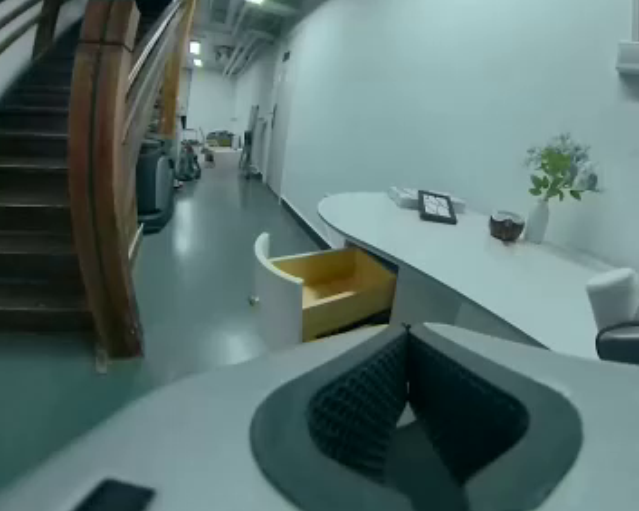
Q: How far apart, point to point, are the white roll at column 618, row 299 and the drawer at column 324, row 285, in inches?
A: 30.2
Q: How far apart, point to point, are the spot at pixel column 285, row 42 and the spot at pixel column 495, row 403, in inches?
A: 166.0
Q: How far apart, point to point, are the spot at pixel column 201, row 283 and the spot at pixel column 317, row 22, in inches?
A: 98.9
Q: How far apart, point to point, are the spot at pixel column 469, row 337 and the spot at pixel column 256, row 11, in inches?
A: 174.1
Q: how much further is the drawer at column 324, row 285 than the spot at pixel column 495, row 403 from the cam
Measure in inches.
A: 31.0
